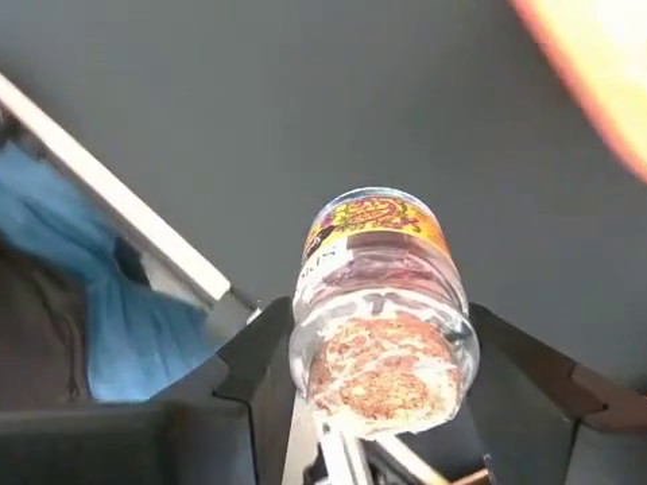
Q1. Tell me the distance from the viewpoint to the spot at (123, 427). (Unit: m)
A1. 0.04 m

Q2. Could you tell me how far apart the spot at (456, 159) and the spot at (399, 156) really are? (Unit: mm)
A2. 27 mm

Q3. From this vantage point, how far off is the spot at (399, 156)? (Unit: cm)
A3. 21 cm

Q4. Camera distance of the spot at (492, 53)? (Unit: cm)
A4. 18 cm

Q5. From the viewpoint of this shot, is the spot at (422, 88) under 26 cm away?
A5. Yes

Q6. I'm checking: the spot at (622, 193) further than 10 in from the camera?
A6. No

